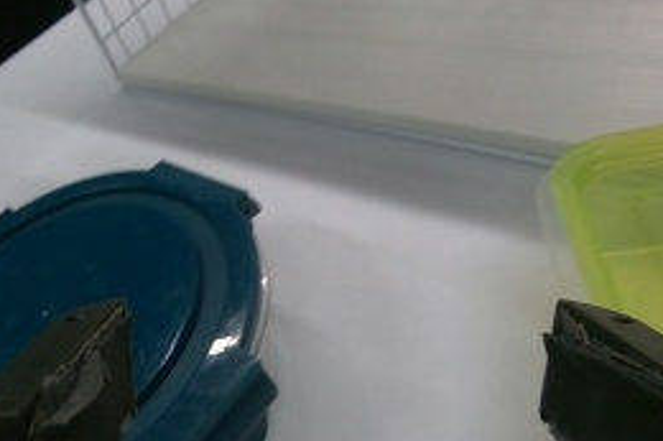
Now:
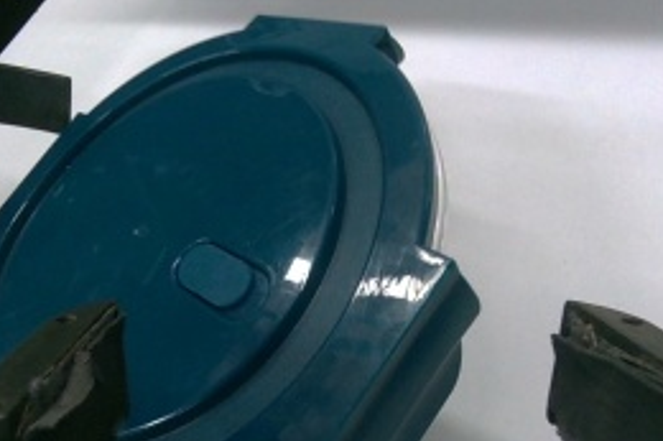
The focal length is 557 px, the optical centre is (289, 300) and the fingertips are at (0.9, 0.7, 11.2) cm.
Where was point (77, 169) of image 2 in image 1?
[0, 254]
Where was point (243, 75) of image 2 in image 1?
[139, 203]
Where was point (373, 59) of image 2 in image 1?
[234, 213]
